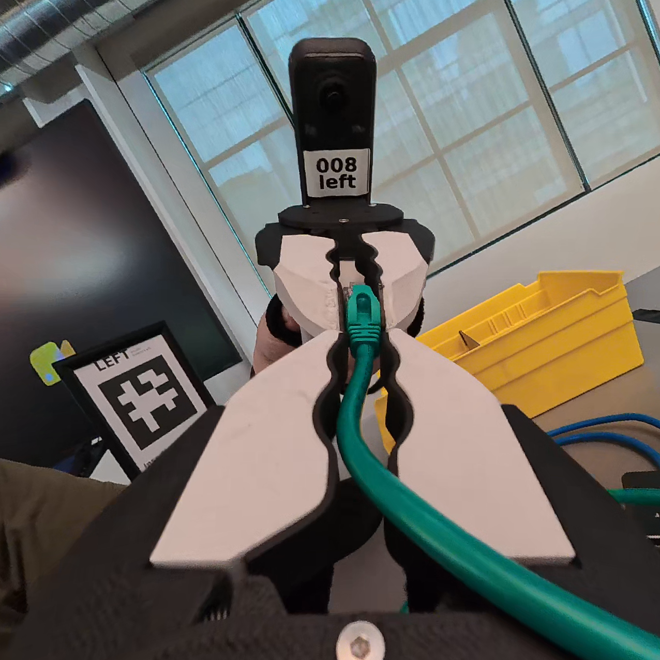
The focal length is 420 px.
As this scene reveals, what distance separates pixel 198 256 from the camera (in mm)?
2735

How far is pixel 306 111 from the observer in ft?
0.768

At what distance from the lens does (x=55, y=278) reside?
60.85 inches

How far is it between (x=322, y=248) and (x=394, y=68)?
10.268 ft

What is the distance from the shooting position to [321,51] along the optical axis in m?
0.216

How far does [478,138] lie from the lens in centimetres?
280.2

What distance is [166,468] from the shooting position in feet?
0.267

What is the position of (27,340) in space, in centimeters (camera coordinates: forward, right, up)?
(158.5, -105.7, -4.9)

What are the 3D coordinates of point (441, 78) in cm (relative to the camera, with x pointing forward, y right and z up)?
(279.6, 75.3, 162.7)

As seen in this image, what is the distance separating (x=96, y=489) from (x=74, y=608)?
15.96 inches

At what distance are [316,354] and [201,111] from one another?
3.313m

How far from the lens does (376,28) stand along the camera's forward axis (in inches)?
110.41

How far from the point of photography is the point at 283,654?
4.8 centimetres

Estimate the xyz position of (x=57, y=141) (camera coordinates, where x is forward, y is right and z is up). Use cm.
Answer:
(148.4, -86.5, 59.7)

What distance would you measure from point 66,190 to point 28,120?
75.57 inches

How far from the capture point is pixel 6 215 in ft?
5.038
